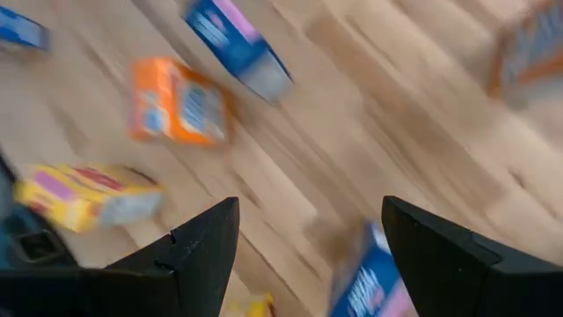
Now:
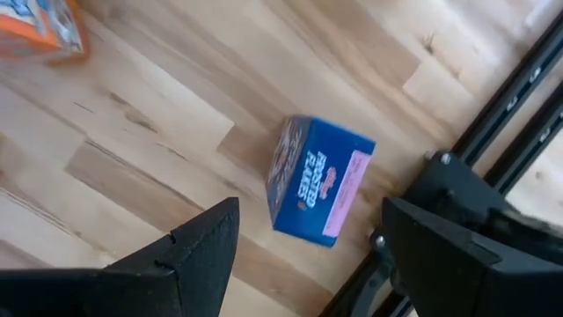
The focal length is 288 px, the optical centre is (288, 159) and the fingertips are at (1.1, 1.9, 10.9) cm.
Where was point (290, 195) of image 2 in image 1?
[343, 298]
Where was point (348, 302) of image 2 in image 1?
out of view
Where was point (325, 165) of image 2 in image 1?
[375, 283]
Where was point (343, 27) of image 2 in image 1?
[430, 152]
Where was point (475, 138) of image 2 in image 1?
out of view
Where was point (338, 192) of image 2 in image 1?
[383, 309]
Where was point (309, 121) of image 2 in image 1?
[370, 243]
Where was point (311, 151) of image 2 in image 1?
[364, 267]
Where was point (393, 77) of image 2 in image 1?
[474, 200]
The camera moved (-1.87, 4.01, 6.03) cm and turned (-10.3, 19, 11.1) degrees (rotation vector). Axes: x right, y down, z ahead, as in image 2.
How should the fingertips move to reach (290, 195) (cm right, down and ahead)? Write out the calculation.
Match in image 1: (343, 298)
Lens distortion: small
With the camera's turn undone = (343, 298) rotated by (10.3, -19, -11.1) degrees = (265, 234)
Parallax in y = 234 - 195 = 39 px
Pixels from centre = 234 - 159 = 75 px
Depth = (focal length * move down - pixels from centre * move ahead) / parallax = (288 * 4.01 - 75 * 6.03) / 39 = (1154.88 - 452.25) / 39 = 702.63 / 39 = 18.0 cm
Right of the camera = (x - centre x) * depth / focal length = (290 - 288) * 18.0 / 288 = 0.1 cm
Down from the camera = (y - centre y) * depth / focal length = (195 - 159) * 18.0 / 288 = 2.2 cm
Offset = (right, down, depth) - fingertips = (0.1, 2.2, 18.0) - (1.1, 1.9, 10.9) = (-1.0, 0.3, 7.1) cm
Is that point where the fingertips would close? no
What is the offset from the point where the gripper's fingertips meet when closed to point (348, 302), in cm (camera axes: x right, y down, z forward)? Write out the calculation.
Match in image 1: out of view, so can't triangulate
Estimated depth ≈ 31.1 cm
Right of the camera ≈ 6.6 cm
Down from the camera ≈ 15.6 cm
Offset = (right, down, depth) - fingertips = (6.6, 15.6, 31.1) - (1.1, 1.9, 10.9) = (5.5, 13.7, 20.2) cm
Is that point where the fingertips would close? no
